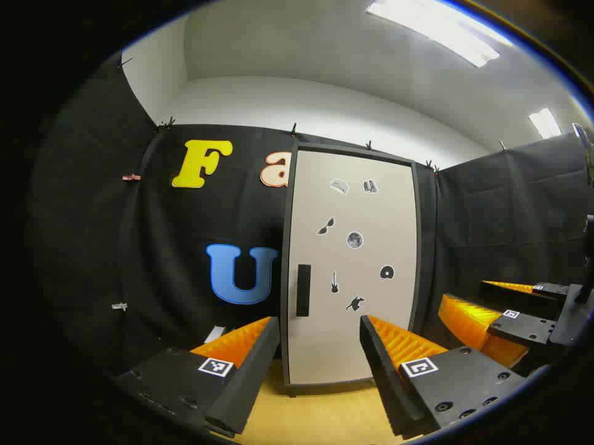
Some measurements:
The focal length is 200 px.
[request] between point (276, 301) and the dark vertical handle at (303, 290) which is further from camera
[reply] Point (276, 301), by depth.
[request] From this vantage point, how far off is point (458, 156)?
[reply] 1.618 metres.
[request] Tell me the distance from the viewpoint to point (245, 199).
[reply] Roughly 0.900 metres.
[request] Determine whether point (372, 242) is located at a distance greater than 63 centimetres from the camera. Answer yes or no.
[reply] no
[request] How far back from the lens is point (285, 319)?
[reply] Roughly 0.442 metres from the viewpoint.
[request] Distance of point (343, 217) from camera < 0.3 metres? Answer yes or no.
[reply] no
